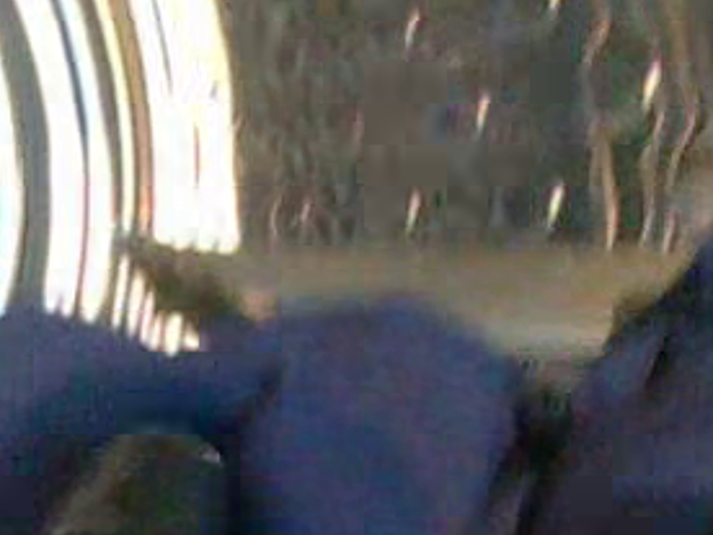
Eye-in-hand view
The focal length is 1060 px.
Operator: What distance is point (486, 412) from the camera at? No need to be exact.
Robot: About 11 cm.
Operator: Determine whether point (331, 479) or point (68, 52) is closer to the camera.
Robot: Point (331, 479).
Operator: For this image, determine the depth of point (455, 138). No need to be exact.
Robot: About 42 cm.
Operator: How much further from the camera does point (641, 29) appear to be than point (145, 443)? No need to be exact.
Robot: About 21 cm.
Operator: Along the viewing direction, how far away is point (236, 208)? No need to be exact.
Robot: About 52 cm.
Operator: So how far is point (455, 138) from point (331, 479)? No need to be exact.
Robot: About 34 cm.
